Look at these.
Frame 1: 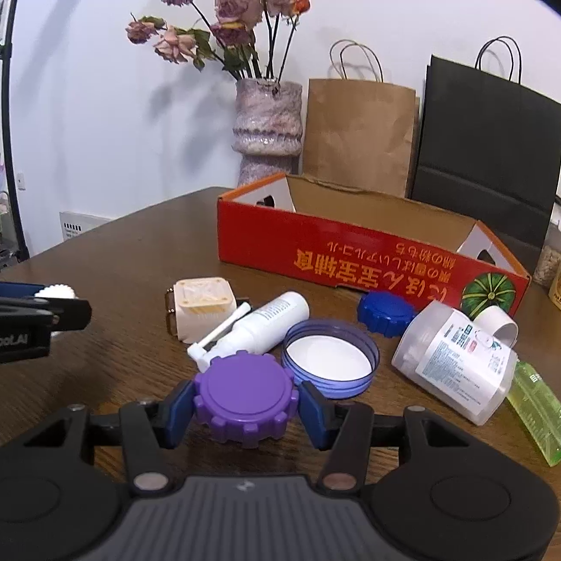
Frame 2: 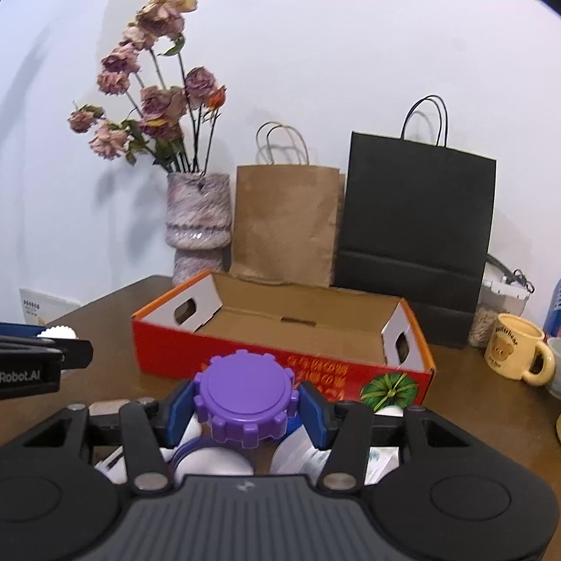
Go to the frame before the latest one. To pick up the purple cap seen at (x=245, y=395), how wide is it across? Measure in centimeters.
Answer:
4.6
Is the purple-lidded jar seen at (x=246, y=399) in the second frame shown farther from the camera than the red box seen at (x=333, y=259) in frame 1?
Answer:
no
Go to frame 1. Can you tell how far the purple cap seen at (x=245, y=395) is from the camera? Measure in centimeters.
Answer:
13.8
